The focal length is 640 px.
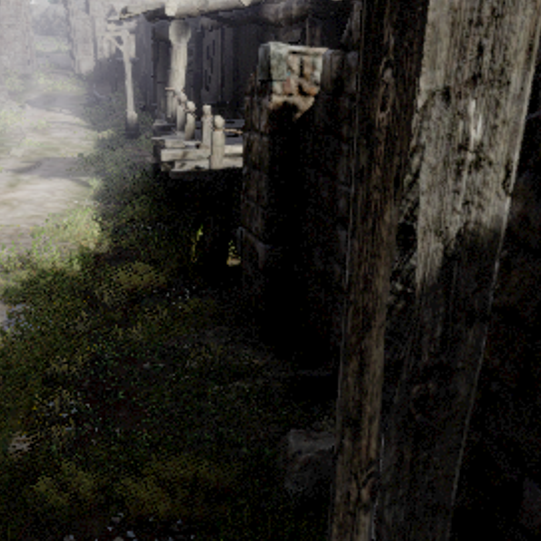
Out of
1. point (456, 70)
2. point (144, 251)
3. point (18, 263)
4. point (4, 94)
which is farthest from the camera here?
point (4, 94)

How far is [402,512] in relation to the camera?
1.73m

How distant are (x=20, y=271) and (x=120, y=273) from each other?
1800mm

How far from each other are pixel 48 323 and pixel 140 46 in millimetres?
46452

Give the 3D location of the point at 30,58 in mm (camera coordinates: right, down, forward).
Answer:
(-20820, -17541, 60452)

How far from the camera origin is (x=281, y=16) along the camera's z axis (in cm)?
1506

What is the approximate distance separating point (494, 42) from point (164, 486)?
4503mm

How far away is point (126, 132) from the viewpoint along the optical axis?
34512 millimetres

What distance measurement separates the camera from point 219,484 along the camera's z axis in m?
5.26

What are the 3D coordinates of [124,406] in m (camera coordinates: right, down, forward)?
(-1.62, 1.55, 6.92)

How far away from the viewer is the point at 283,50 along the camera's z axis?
790cm

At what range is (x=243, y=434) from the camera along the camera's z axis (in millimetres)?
6362

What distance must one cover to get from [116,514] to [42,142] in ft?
94.8

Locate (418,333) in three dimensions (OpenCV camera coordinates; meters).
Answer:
(0.37, 0.17, 1.58)

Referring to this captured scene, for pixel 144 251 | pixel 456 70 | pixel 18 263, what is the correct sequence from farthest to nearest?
pixel 144 251
pixel 18 263
pixel 456 70

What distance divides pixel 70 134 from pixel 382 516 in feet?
114

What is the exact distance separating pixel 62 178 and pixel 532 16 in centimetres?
2140

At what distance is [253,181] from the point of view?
8.96m

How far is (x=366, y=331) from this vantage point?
1.68 m

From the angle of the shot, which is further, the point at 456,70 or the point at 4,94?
the point at 4,94

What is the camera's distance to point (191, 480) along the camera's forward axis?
5.37m

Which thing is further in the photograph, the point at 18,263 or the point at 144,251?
the point at 144,251

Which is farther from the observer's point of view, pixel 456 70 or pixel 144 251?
pixel 144 251
